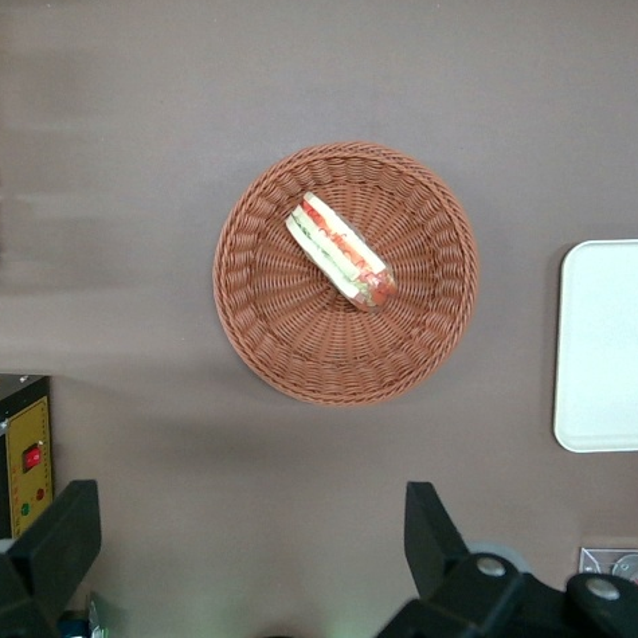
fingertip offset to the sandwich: Right by 59 mm, up by 61 mm, forward by 377 mm
